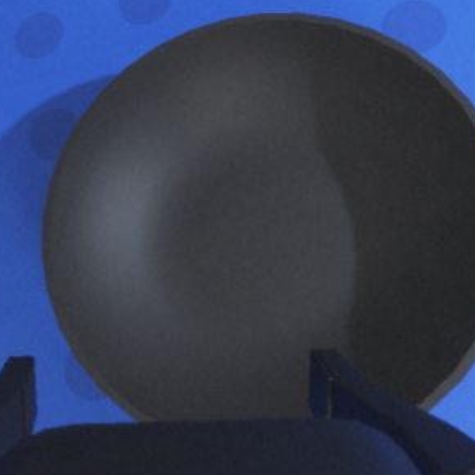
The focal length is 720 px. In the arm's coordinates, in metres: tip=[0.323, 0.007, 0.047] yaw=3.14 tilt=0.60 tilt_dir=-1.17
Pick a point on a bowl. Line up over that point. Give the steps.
Bowl: at (277, 222)
Going straight down, the gripper lands at: (219, 397)
Error right in the image: about 0.023 m
Error up in the image: about 0.060 m
Image right, in the arm's axes = (cos(yaw), sin(yaw)) = (cos(3.14), sin(3.14)) = (-1.000, 0.002)
Image up, in the arm's axes = (-sin(yaw), cos(yaw)) = (-0.002, -1.000)
Move = error right * image right + error up * image up = 0.023 * (-1.000, 0.002) + 0.060 * (-0.002, -1.000) = (-0.023, -0.060) m
New position = tip + move = (0.323, 0.007) + (-0.023, -0.060) = (0.300, -0.053) m
Distance to move = sqrt((-0.023)^2 + (-0.060)^2) = 0.064 m
Lined up to begin with (within 0.02 m)? 0.064 >= 0.02, so no
